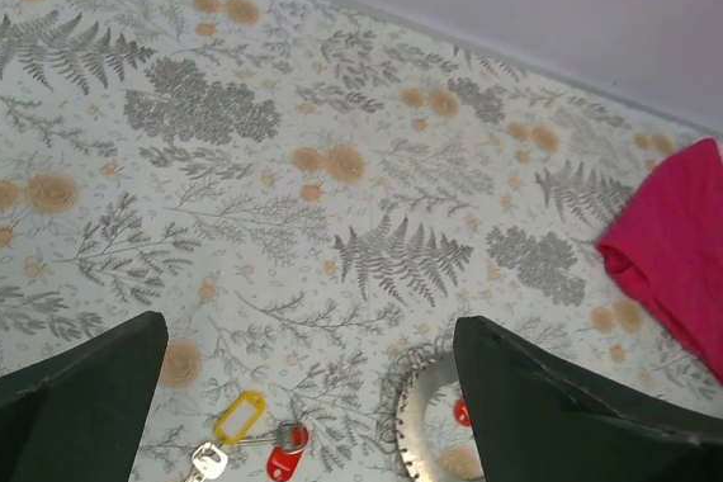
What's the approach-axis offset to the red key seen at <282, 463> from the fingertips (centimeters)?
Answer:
4.7 cm ahead.
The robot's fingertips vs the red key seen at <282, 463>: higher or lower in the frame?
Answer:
In the frame, the robot's fingertips appear higher than the red key seen at <282, 463>.
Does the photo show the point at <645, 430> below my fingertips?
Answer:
Yes.
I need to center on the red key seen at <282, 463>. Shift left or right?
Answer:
It's left for the red key seen at <282, 463>.
